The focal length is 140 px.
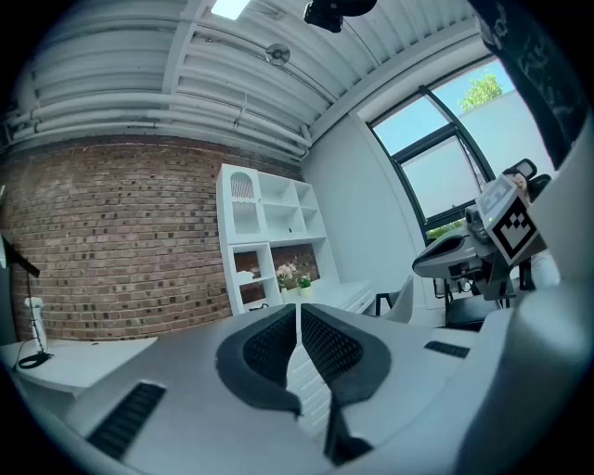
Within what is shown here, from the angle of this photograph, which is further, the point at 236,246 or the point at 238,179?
the point at 238,179

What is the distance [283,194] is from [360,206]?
0.841 meters

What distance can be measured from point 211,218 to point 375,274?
163.1 cm

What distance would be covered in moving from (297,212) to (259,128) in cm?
109.9

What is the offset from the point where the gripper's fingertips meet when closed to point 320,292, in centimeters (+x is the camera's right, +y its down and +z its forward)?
(20.2, 45.0, 109.7)

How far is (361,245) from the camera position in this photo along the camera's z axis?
1402mm

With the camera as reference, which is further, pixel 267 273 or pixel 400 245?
pixel 400 245

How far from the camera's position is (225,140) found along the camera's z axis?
130.9 cm

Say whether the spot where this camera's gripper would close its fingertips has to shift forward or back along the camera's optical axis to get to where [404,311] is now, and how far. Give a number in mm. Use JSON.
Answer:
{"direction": "forward", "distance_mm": 516}

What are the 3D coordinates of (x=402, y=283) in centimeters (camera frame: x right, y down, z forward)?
(99.7, 44.1, 111.5)

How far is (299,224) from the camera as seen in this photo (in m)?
1.320

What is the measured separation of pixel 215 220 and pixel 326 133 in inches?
71.25

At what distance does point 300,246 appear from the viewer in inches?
63.54

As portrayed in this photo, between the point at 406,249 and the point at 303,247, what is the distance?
3.553ft

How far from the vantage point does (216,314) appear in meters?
0.886

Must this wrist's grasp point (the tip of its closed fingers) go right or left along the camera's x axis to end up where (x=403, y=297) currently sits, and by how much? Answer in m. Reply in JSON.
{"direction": "right", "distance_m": 0.572}

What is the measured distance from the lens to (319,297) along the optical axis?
105.6 cm

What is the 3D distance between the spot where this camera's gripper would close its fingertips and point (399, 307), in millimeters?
820

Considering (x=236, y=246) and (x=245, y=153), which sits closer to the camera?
(x=236, y=246)

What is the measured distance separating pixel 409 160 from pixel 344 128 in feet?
2.931

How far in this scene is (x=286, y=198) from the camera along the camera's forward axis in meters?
1.441

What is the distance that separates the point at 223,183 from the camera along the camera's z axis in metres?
0.902

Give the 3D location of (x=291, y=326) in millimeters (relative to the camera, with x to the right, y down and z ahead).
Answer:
(-4, 67, 96)

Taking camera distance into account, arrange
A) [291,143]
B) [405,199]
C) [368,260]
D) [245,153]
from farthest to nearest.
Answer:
[291,143]
[245,153]
[368,260]
[405,199]

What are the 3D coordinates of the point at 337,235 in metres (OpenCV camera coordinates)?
(0.468, -0.023, 1.602)

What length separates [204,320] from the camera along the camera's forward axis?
0.817 meters

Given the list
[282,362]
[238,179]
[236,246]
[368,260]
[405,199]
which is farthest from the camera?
[368,260]
